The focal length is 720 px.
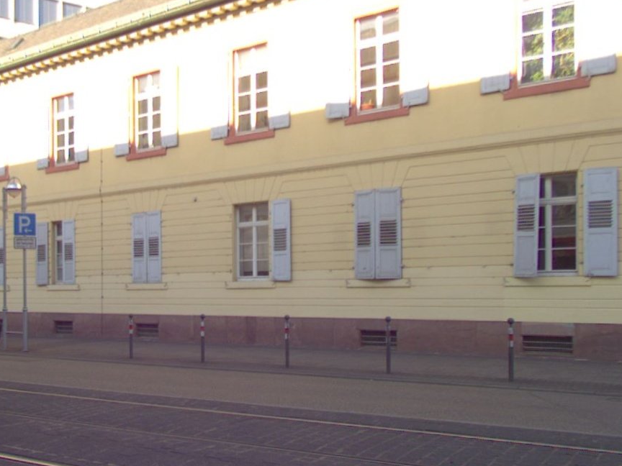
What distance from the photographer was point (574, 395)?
11304mm

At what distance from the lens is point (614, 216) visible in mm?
15166

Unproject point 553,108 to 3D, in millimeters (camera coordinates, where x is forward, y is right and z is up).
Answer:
(15843, 4644, 2368)

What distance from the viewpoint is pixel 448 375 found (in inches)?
514

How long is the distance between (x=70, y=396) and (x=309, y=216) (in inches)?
377

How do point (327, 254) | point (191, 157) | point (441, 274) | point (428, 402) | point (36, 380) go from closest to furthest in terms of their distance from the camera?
point (428, 402), point (36, 380), point (441, 274), point (327, 254), point (191, 157)

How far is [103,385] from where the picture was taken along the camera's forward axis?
11.6m

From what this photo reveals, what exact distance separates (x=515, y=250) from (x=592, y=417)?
7046 mm

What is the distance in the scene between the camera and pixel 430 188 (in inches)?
663

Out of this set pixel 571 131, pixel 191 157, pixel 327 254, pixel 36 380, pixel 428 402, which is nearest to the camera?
pixel 428 402

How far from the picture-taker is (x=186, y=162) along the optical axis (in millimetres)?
19959

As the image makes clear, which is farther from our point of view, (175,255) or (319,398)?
(175,255)

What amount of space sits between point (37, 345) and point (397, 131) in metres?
11.4

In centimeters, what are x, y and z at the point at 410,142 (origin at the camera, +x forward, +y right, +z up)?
(1707, 212, 196)

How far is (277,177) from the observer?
61.0 ft

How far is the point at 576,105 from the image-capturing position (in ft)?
51.4

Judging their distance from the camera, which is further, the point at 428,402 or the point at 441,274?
the point at 441,274

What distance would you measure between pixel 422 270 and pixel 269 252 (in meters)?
3.91

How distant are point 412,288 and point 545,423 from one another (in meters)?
8.35

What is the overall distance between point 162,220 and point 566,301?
10.4 m

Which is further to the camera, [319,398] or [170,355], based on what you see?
[170,355]

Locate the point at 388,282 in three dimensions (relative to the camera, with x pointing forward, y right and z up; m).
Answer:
(17.10, 1.69, -1.10)

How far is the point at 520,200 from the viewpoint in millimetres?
15861
